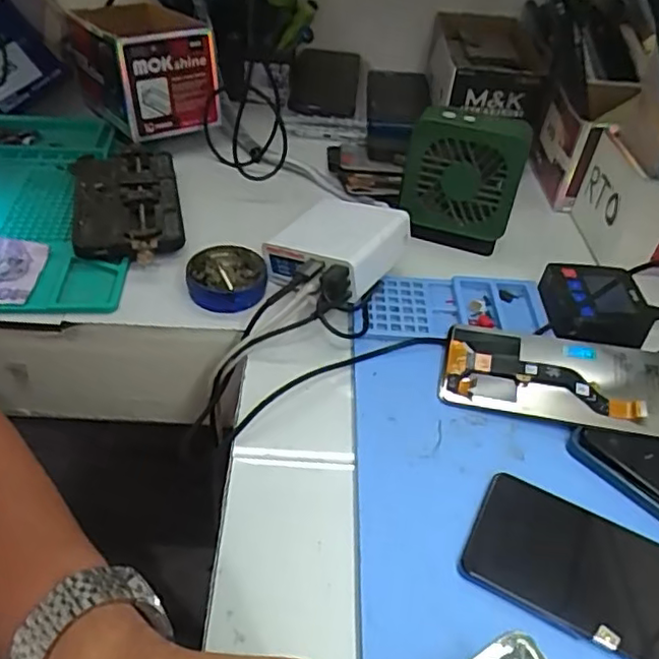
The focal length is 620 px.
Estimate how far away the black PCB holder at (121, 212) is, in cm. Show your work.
Edges: (130, 148), (130, 260)
Real size: about 9.8 cm
Apparent size = 260 - 148 = 112 px
Depth = focal length * real size / apparent size = 620 * 9.8 / 112 = 54.2 cm
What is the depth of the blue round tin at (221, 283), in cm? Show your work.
Edges: (185, 279), (267, 279)
Real size: about 6.5 cm
Apparent size = 267 - 185 = 82 px
Depth = focal length * real size / apparent size = 620 * 6.5 / 82 = 49.1 cm
